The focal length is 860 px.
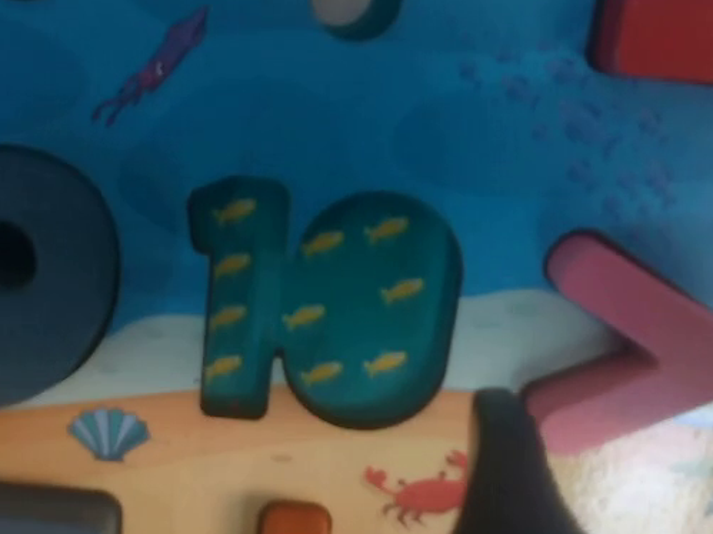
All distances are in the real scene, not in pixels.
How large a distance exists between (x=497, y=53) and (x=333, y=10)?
0.077 feet

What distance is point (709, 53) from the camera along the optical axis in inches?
4.62

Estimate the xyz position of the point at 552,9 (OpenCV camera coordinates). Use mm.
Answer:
(27, -35, 120)

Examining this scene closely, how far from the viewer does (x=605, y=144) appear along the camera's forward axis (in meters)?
0.13

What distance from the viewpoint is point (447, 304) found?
132 mm

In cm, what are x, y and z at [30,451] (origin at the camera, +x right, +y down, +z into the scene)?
(-5.2, 2.9, 13.7)

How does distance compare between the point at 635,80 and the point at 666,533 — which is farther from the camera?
the point at 666,533

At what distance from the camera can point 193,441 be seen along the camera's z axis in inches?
5.40

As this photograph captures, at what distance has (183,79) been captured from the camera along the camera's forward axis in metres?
0.12

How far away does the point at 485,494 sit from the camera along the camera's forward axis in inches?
3.38

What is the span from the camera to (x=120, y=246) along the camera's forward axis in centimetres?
12.8

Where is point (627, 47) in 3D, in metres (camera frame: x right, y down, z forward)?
(0.036, -0.029, 0.117)

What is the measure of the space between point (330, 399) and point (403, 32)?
57mm

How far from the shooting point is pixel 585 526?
145mm

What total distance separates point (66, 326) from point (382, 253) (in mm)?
47

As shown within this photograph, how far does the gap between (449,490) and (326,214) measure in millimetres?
51

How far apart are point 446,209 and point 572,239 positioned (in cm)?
1.9

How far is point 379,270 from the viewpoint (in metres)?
0.13

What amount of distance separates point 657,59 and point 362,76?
0.130ft
